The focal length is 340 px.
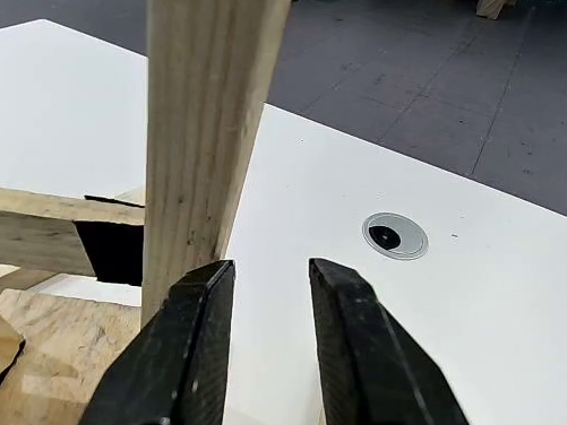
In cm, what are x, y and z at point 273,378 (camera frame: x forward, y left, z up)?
(20.4, 0.6, -10.3)

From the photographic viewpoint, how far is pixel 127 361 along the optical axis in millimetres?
58

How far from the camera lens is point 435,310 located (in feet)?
0.849

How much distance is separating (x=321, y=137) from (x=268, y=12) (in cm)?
36.0

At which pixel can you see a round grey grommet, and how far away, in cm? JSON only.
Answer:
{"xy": [393, 236], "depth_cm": 31.2}

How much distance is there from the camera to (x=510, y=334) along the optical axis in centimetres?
25.0

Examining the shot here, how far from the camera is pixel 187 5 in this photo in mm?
69

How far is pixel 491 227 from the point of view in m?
0.332

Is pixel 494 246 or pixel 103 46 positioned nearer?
pixel 494 246

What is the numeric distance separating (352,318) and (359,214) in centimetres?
27.1

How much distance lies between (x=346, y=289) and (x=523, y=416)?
8.68 inches

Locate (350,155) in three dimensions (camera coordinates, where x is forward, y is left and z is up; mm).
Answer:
(399, -75, 64)

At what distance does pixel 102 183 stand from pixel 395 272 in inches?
10.93

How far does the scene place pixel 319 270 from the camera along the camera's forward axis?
0.089 metres

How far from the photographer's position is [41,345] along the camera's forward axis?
184 millimetres

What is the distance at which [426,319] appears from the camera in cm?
25.2

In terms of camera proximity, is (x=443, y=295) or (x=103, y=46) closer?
(x=443, y=295)

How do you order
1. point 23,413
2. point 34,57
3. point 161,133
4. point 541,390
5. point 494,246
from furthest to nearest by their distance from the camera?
point 34,57 → point 494,246 → point 541,390 → point 23,413 → point 161,133
